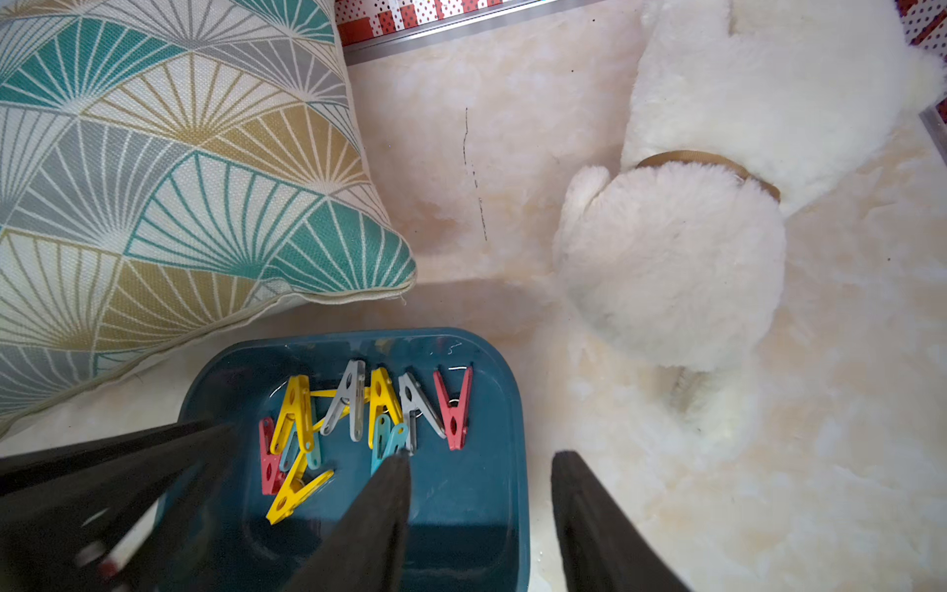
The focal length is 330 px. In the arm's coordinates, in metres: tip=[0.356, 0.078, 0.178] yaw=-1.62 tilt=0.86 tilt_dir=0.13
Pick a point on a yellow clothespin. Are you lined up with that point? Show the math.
Yellow clothespin: pixel (294, 494)
Where the gripper would land if lowered vertically: (514, 456)
Error right in the image ≈ -0.178 m
Error up in the image ≈ -0.032 m
Image right, in the arm's axes = (cos(yaw), sin(yaw)) = (cos(-1.62), sin(-1.62)) = (-0.049, -0.999)
Image up, in the arm's axes = (-sin(yaw), cos(yaw)) = (0.999, -0.049)
Move = error right · image right + error up · image up = -0.178 · (-0.049, -0.999) + (-0.032) · (0.999, -0.049) = (-0.023, 0.179) m
Target = tip + move = (0.356, 0.078) + (-0.023, 0.179) = (0.333, 0.257) m
Length of the move = √((-0.023)² + 0.179²) = 0.180 m
Lined up (within 0.02 m)? 0.180 ≥ 0.02, so no
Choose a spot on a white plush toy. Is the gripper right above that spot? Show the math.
White plush toy: pixel (777, 85)
Where the gripper would land if lowered vertically: (514, 456)
Error right in the image ≈ 0.152 m
Error up in the image ≈ 0.174 m
Image right, in the arm's axes = (cos(yaw), sin(yaw)) = (cos(-1.62), sin(-1.62)) = (-0.049, -0.999)
Image up, in the arm's axes = (-sin(yaw), cos(yaw)) = (0.999, -0.049)
Move = error right · image right + error up · image up = 0.152 · (-0.049, -0.999) + 0.174 · (0.999, -0.049) = (0.166, -0.160) m
Target = tip + move = (0.356, 0.078) + (0.166, -0.160) = (0.522, -0.082) m
Length of the move = √(0.166² + (-0.160)²) = 0.231 m
Lined up (within 0.02 m)? 0.231 ≥ 0.02, so no
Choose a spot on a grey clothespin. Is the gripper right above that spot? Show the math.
Grey clothespin: pixel (409, 389)
Where the gripper would land if lowered vertically: (514, 456)
Error right in the image ≈ -0.089 m
Error up in the image ≈ 0.042 m
Image right, in the arm's axes = (cos(yaw), sin(yaw)) = (cos(-1.62), sin(-1.62)) = (-0.049, -0.999)
Image up, in the arm's axes = (-sin(yaw), cos(yaw)) = (0.999, -0.049)
Move = error right · image right + error up · image up = -0.089 · (-0.049, -0.999) + 0.042 · (0.999, -0.049) = (0.046, 0.087) m
Target = tip + move = (0.356, 0.078) + (0.046, 0.087) = (0.402, 0.165) m
Length of the move = √(0.046² + 0.087²) = 0.098 m
Lined up (within 0.02 m)? 0.098 ≥ 0.02, so no
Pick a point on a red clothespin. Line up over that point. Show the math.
Red clothespin: pixel (271, 473)
Where the gripper would land if lowered vertically: (514, 456)
Error right in the image ≈ -0.203 m
Error up in the image ≈ -0.019 m
Image right, in the arm's axes = (cos(yaw), sin(yaw)) = (cos(-1.62), sin(-1.62)) = (-0.049, -0.999)
Image up, in the arm's axes = (-sin(yaw), cos(yaw)) = (0.999, -0.049)
Move = error right · image right + error up · image up = -0.203 · (-0.049, -0.999) + (-0.019) · (0.999, -0.049) = (-0.009, 0.204) m
Target = tip + move = (0.356, 0.078) + (-0.009, 0.204) = (0.347, 0.282) m
Length of the move = √((-0.009)² + 0.204²) = 0.204 m
Lined up already (within 0.02 m)? 0.204 ≥ 0.02, so no
